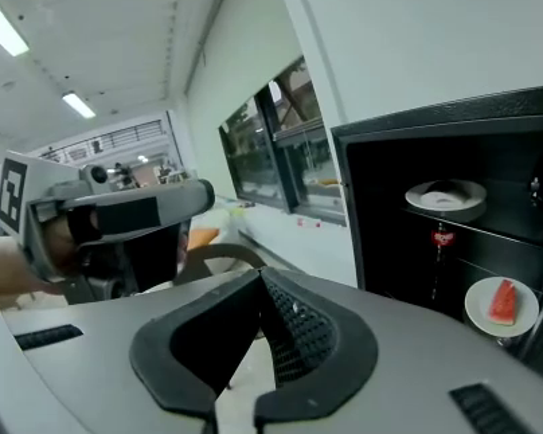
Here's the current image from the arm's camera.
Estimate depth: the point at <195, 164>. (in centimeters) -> 399.6
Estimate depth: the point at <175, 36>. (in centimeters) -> 184.4
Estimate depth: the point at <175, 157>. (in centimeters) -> 436.2
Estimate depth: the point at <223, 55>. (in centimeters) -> 161.3
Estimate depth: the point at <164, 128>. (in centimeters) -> 410.7
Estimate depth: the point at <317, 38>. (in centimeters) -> 57.6
